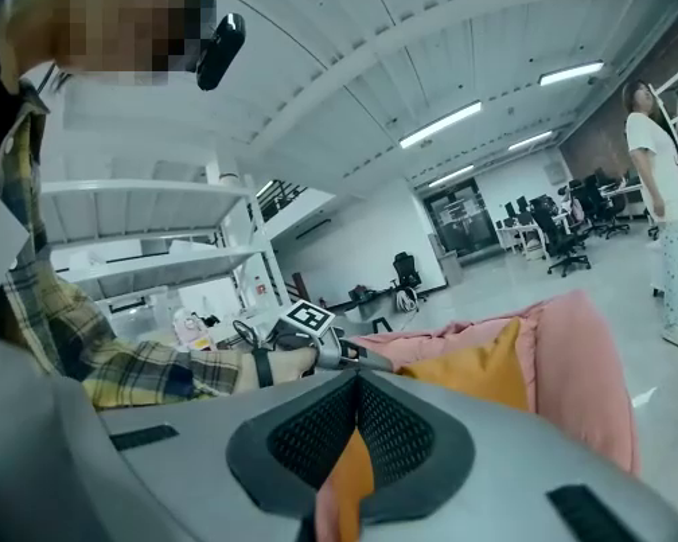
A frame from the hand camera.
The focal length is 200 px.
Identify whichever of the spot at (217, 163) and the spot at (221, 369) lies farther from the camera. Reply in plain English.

The spot at (217, 163) is further away.

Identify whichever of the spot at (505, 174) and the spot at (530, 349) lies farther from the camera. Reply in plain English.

The spot at (505, 174) is further away.

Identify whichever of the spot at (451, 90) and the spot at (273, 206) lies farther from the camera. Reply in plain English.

The spot at (273, 206) is further away.

